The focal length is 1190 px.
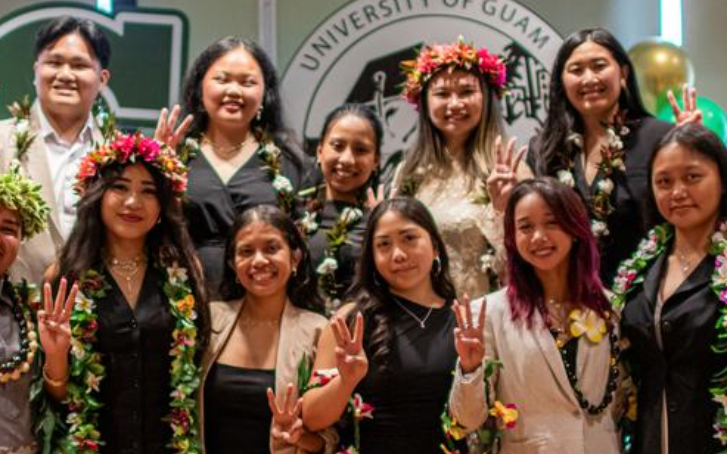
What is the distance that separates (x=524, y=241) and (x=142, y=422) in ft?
3.68

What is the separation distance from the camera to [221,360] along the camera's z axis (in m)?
3.26

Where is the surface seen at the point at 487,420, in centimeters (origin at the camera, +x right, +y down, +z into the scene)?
(32, 51, 314)

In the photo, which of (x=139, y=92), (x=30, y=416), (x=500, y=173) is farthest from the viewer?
(x=139, y=92)

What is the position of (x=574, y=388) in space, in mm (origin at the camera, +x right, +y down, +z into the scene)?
(547, 420, 3130)

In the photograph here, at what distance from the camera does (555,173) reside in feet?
12.5

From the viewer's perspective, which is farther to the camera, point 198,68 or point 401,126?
point 401,126

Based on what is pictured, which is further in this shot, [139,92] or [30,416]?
[139,92]

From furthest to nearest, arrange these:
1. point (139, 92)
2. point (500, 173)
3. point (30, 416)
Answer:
point (139, 92) > point (500, 173) > point (30, 416)

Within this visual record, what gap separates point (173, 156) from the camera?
3313 millimetres

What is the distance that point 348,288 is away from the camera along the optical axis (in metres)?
3.56

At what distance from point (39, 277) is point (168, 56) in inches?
85.7

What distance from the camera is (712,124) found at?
209 inches

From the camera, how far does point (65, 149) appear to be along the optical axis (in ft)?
12.3

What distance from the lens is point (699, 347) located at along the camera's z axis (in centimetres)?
313

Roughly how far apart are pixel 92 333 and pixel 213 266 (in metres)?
0.50

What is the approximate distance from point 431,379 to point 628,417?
1.84 ft

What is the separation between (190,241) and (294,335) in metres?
0.41

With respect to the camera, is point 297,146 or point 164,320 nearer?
point 164,320

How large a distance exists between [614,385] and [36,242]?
172 centimetres

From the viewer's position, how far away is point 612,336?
3.21 metres

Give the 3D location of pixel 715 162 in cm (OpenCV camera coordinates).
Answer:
(93, -17, 323)

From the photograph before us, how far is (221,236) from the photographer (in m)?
3.63
